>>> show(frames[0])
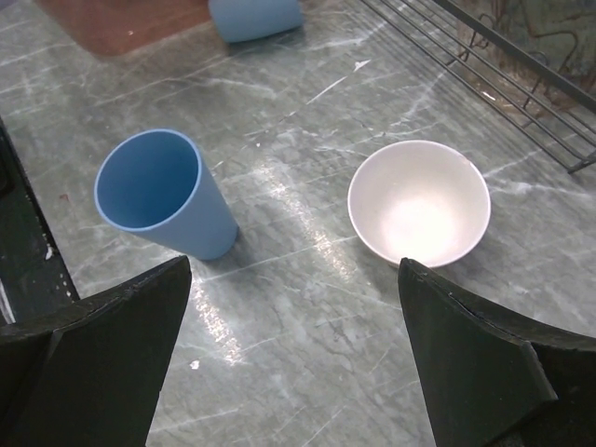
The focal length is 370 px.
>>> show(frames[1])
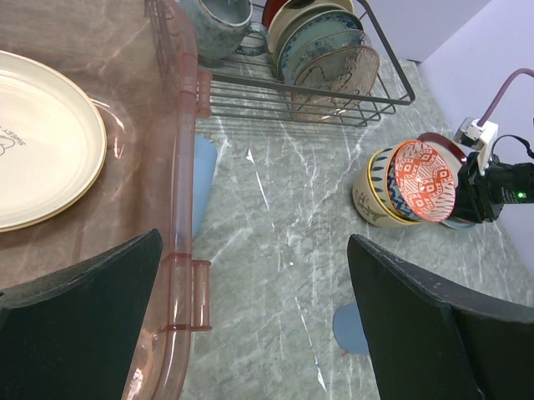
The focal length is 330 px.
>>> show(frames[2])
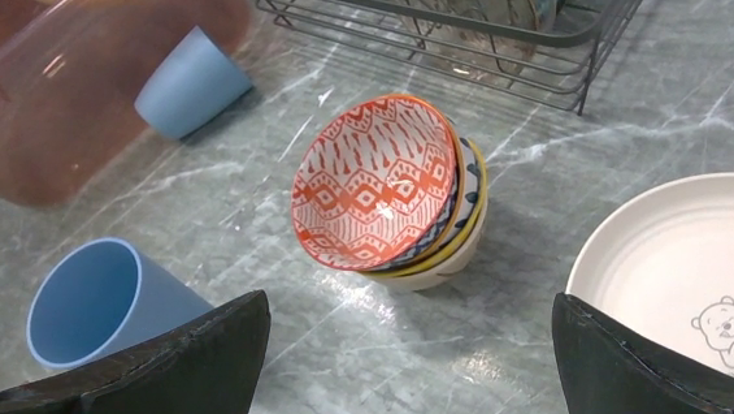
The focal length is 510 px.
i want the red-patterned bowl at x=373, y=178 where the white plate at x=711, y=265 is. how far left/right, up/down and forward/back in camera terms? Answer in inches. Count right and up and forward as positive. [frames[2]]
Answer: +8.7, -2.4, -1.8
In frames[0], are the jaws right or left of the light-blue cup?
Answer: right
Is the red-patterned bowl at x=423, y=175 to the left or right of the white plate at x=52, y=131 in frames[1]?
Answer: right
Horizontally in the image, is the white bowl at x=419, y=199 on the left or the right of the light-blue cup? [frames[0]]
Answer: right
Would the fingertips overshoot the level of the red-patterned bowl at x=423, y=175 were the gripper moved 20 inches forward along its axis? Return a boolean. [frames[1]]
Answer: True
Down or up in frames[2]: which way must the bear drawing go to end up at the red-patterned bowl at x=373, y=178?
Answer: up
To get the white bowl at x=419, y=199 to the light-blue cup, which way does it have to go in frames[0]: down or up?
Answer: up
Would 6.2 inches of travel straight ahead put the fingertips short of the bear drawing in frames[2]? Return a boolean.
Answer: False
